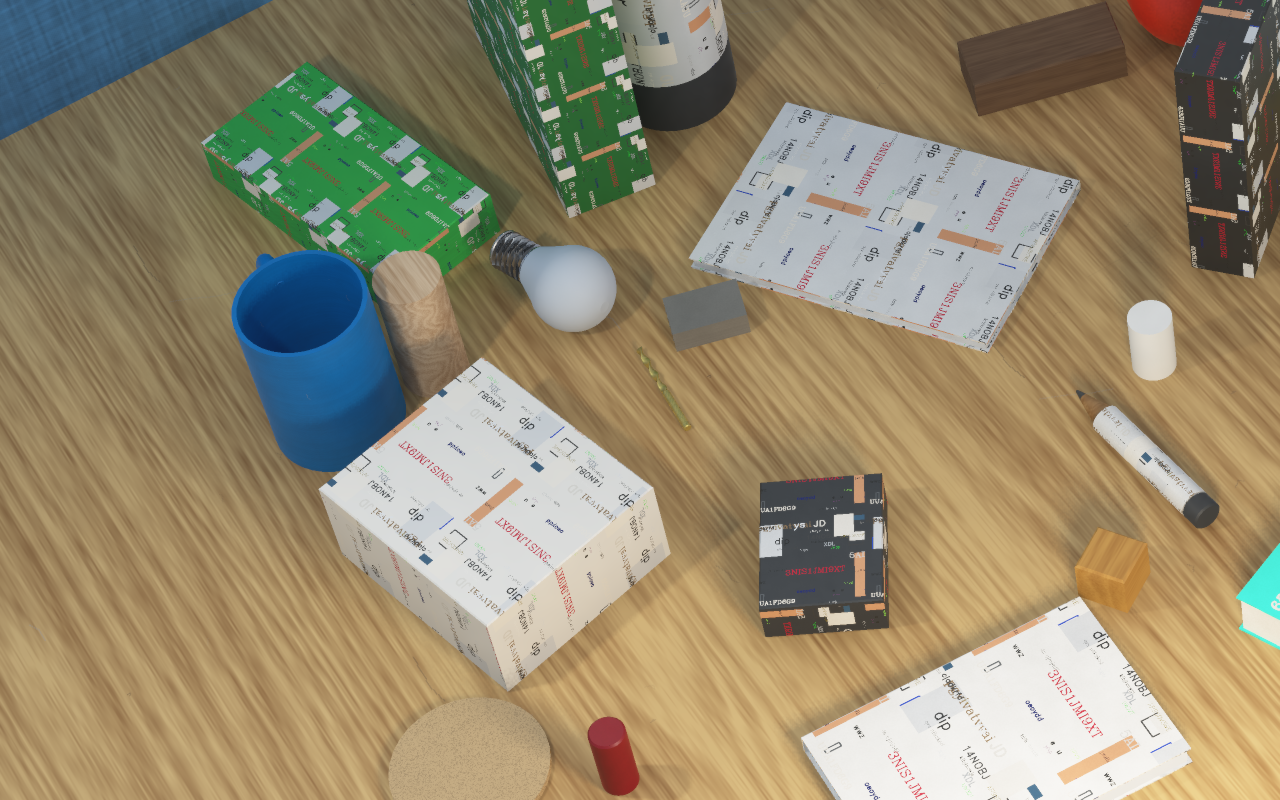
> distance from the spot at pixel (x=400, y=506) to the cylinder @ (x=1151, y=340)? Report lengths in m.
0.44 m
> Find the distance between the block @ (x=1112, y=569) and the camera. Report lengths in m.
2.24 m
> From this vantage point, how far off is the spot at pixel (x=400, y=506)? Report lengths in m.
2.31 m
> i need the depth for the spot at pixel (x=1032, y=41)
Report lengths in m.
2.50 m
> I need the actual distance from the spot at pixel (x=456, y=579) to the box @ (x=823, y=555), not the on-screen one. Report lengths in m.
0.20 m
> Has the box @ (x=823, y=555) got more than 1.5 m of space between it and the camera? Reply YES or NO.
YES
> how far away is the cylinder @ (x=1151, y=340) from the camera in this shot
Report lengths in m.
2.33 m
